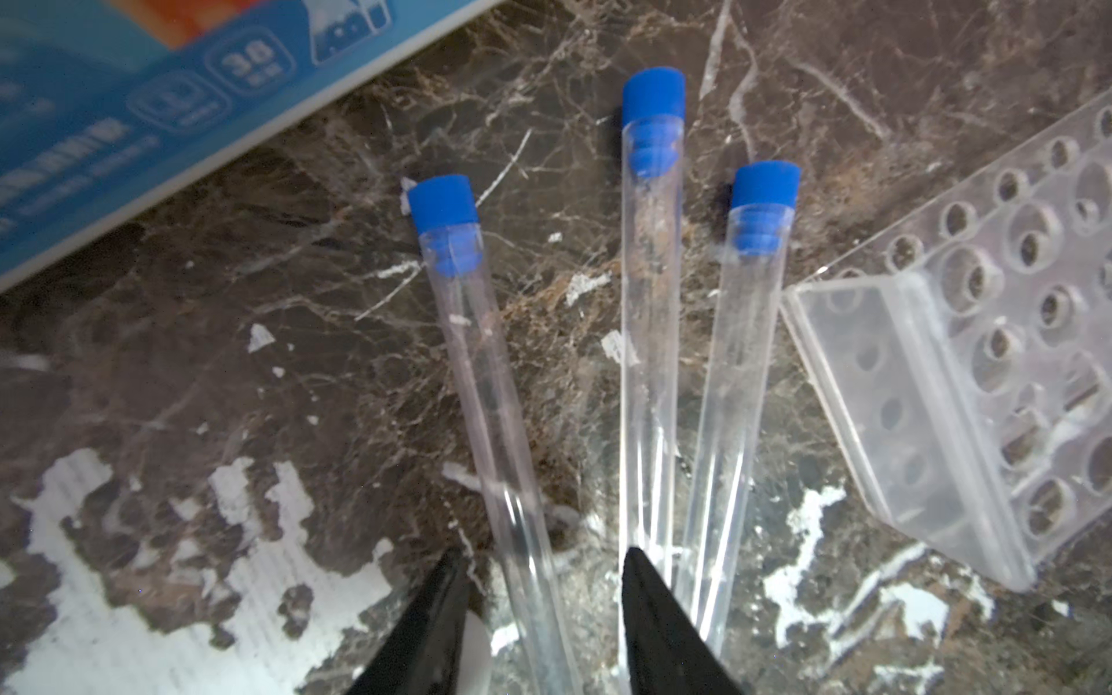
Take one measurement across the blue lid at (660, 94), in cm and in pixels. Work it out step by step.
Real span ~ 1.5 cm
Opposite edges: (623, 99), (684, 91)
Span in pixels = sqrt((684 - 623)**2 + (99 - 91)**2) = 62 px
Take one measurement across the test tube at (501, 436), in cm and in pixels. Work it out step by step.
Real span ~ 1.6 cm
Opposite edges: (470, 445), (525, 431)
Span in pixels = sqrt((525 - 470)**2 + (445 - 431)**2) = 57 px
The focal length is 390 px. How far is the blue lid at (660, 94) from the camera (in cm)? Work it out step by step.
Distance from the camera = focal length * real span / span in pixels = 390 * 1.5 / 62 = 9.4 cm
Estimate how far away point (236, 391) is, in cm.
10.2
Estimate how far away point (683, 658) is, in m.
0.062
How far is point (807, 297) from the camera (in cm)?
10.5
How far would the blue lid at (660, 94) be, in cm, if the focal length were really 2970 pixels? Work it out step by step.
Distance from the camera = focal length * real span / span in pixels = 2970 * 1.5 / 62 = 71.9 cm
